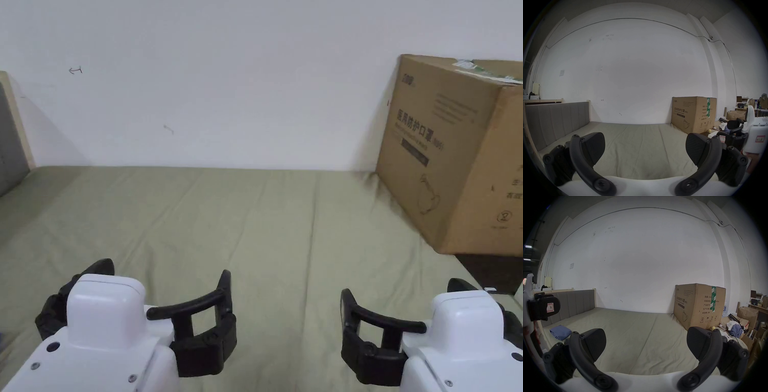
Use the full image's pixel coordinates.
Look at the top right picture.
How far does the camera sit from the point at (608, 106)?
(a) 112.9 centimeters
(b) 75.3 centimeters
(a) 112.9 centimeters
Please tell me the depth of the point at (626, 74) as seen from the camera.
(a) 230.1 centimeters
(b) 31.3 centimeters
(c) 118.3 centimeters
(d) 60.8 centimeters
(c) 118.3 centimeters
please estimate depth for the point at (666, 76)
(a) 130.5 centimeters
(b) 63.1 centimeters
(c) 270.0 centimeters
(a) 130.5 centimeters
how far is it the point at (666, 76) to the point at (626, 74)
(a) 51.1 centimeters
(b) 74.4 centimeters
(b) 74.4 centimeters
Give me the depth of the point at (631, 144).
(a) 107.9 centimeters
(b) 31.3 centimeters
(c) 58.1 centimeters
(c) 58.1 centimeters
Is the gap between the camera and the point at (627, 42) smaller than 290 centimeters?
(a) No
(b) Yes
(b) Yes
